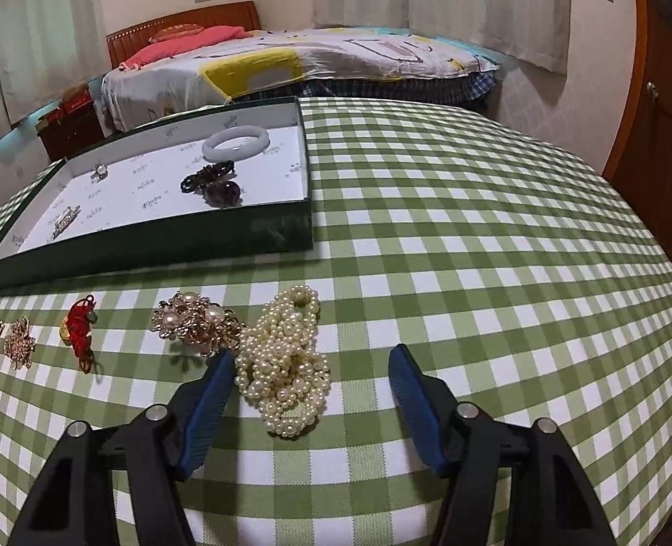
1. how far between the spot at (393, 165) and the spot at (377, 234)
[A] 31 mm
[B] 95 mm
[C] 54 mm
[B] 95 mm
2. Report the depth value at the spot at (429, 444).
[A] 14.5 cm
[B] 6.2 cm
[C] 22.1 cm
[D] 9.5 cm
[B] 6.2 cm
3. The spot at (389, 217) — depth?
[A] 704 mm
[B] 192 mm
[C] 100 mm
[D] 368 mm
[B] 192 mm
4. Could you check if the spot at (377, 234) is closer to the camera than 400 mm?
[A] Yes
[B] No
[A] Yes
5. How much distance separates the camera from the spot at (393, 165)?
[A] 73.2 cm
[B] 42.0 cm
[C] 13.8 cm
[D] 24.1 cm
[D] 24.1 cm
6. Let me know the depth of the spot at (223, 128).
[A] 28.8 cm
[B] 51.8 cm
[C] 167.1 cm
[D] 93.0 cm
[A] 28.8 cm
